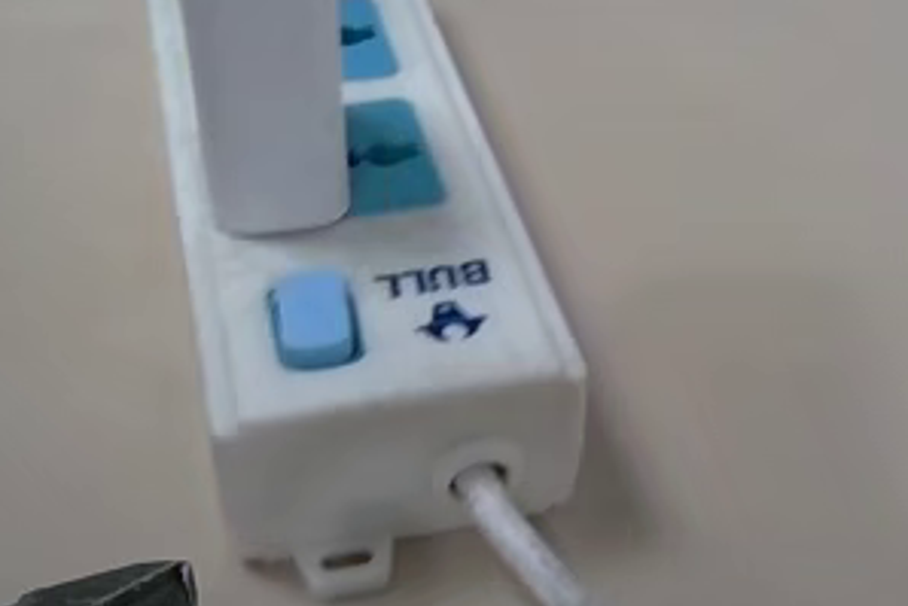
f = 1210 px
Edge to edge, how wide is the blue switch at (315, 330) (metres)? 0.012 metres wide.
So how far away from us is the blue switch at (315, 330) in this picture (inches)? Estimated at 6.8 inches.
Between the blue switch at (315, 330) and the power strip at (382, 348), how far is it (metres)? The distance is about 0.010 metres.
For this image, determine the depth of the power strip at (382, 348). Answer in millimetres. Roughly 178 millimetres from the viewpoint.
